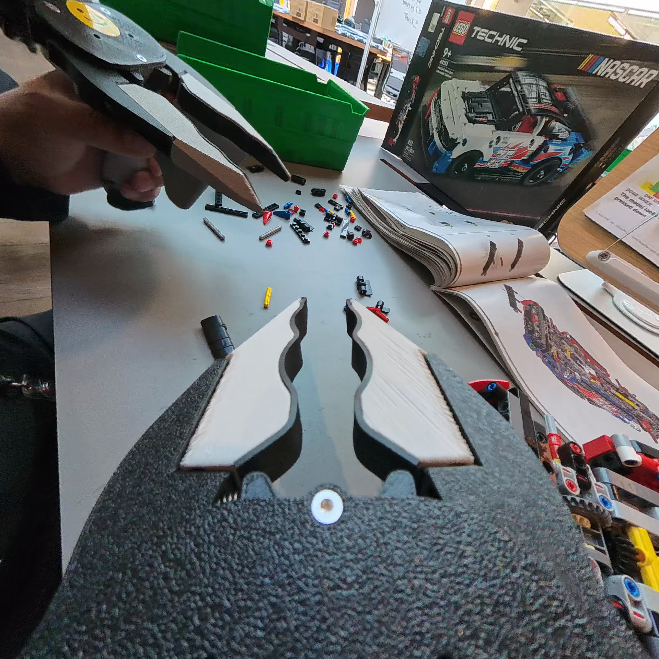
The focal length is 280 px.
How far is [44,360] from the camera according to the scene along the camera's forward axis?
0.624 feet

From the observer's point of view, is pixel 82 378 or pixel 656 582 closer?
pixel 656 582

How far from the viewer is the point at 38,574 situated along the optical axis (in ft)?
0.397

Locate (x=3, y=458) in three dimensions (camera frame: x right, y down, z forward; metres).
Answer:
(-0.154, 0.061, 0.131)

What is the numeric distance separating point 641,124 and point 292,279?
1.673ft

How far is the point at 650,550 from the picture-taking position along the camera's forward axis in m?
0.121

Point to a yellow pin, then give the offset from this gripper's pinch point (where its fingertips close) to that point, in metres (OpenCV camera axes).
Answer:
(267,296), offset (-0.055, -0.016, 0.096)

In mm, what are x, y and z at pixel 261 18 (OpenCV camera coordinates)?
(-125, -575, 512)

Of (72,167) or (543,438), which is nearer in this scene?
(543,438)

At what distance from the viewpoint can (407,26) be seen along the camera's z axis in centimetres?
246.3

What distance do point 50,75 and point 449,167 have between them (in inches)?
24.45

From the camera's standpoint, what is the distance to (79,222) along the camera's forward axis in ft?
0.827

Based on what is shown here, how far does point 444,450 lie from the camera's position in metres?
0.066

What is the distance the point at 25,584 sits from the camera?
0.118 metres

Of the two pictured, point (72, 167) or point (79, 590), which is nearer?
point (79, 590)

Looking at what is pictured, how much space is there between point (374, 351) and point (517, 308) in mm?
293

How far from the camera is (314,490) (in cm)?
15.8

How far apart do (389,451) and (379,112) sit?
918 millimetres

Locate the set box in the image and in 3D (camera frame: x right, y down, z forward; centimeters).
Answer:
[505, 118], at (30.8, -36.8, 48.3)
